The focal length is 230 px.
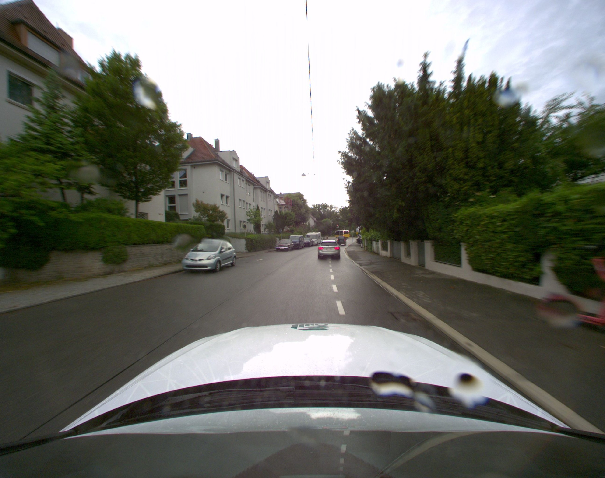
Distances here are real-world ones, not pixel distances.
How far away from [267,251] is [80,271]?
18.1 m

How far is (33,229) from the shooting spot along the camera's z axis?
8480mm

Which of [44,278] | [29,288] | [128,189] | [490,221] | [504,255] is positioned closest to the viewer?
[504,255]

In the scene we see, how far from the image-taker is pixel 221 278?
29.4 ft

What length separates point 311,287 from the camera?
7.23 metres

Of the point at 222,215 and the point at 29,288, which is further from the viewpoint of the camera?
the point at 222,215

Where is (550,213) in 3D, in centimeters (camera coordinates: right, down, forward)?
(457, -44, 424)

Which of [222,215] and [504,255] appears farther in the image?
[222,215]

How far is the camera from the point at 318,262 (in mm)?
15115

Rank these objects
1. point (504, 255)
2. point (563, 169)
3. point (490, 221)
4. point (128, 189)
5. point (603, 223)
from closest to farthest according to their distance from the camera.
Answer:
1. point (603, 223)
2. point (504, 255)
3. point (490, 221)
4. point (563, 169)
5. point (128, 189)

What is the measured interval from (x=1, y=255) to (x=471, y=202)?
54.9 feet

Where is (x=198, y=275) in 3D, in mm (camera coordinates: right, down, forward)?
(-4794, 1670, 10081)

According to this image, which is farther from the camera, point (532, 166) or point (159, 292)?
point (532, 166)

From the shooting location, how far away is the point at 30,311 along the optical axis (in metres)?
4.83

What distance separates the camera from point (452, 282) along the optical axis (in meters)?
6.89

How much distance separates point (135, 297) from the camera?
6.09m

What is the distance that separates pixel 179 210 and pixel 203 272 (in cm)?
1842

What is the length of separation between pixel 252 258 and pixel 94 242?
1016 centimetres

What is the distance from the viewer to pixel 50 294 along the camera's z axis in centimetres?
628

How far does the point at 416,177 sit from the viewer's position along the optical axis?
26.6 ft

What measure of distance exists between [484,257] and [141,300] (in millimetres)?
9071

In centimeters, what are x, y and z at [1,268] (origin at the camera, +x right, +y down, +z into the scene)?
(-1133, 112, 840)

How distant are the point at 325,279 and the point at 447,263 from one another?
461 centimetres
